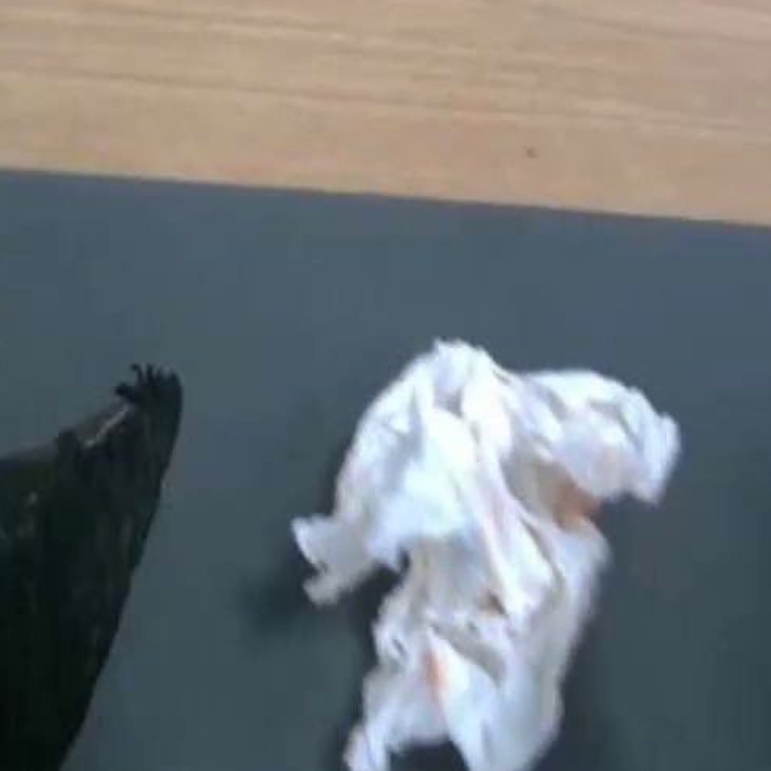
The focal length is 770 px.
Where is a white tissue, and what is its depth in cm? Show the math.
Position in the image: (477, 472)
Endpoints: (332, 513), (583, 623)
Size in the image = sqrt((583 - 332)^2 + (623 - 513)^2) = 274 px
Real size ≈ 5.2 cm
Depth = focal length * real size / size in the image = 770 * 5.2 / 274 = 14.6 cm
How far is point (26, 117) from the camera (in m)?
0.223
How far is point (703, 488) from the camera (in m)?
0.204
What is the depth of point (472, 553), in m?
0.145
